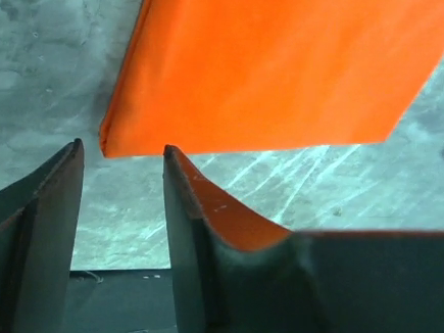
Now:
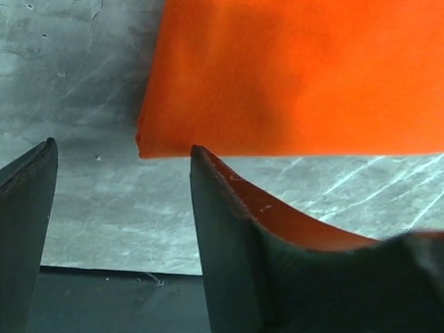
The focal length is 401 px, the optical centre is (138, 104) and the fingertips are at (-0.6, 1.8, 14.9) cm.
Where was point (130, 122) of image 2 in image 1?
[95, 130]
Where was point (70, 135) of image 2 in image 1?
[48, 142]
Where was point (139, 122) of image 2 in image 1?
[103, 129]
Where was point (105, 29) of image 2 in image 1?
[88, 54]
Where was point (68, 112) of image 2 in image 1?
[49, 122]
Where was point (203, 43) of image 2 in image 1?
[162, 66]
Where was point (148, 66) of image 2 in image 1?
[114, 84]
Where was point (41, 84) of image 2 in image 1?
[31, 98]
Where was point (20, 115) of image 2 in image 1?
[9, 125]
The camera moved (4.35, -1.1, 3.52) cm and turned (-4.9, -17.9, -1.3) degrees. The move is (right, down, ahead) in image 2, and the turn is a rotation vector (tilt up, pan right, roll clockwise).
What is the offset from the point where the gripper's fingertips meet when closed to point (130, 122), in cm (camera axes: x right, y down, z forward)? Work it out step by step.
Same point in image 1: (95, 130)
Lens distortion: small
Without the rotation = (95, 130) rotated by (4.9, 17.9, 1.3) degrees = (221, 96)
Disparity in x = 221 - 130 = 91 px
Pixels from centre = 221 - 138 = 83 px
Depth = (focal length · move right - pixels from centre · move ahead) / disparity = (401 · 4.35 - 83 · 3.52) / 91 = (1744.35 - 292.16) / 91 = 1452.19 / 91 = 16.0 cm
Right of the camera = (x - centre x) · depth / focal length = (130 - 138) · 16.0 / 401 = -0.3 cm
Down from the camera = (y - centre y) · depth / focal length = (122 - 104) · 16.0 / 401 = 0.7 cm
Offset = (right, down, depth) - fingertips = (-0.3, 0.7, 16.0) - (-0.6, 1.8, 14.9) = (0.3, -1.1, 1.1) cm
Between the fingers? maybe
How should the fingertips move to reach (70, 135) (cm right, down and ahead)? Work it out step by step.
Same point in image 1: (48, 142)
Lens distortion: small
Without the rotation = (48, 142) rotated by (4.9, 17.9, 1.3) degrees = (175, 106)
Disparity in x = 175 - 70 = 105 px
Pixels from centre = 175 - 138 = 37 px
Depth = (focal length · move right - pixels from centre · move ahead) / disparity = (401 · 4.35 - 37 · 3.52) / 105 = (1744.35 - 130.24) / 105 = 1614.11 / 105 = 15.4 cm
Right of the camera = (x - centre x) · depth / focal length = (70 - 138) · 15.4 / 401 = -2.6 cm
Down from the camera = (y - centre y) · depth / focal length = (135 - 104) · 15.4 / 401 = 1.2 cm
Offset = (right, down, depth) - fingertips = (-2.6, 1.2, 15.4) - (-0.6, 1.8, 14.9) = (-2.0, -0.6, 0.5) cm
Between the fingers? maybe
